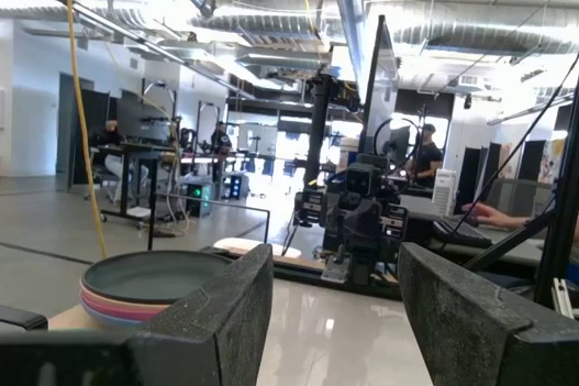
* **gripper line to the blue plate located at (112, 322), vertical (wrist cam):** down by 19.4cm
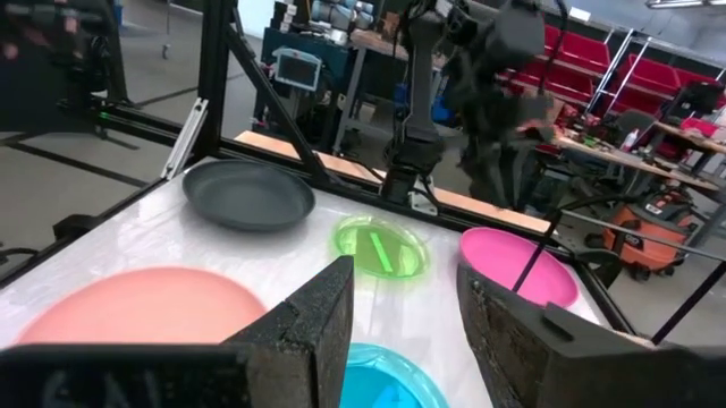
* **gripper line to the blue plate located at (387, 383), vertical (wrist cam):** down by 23.0cm
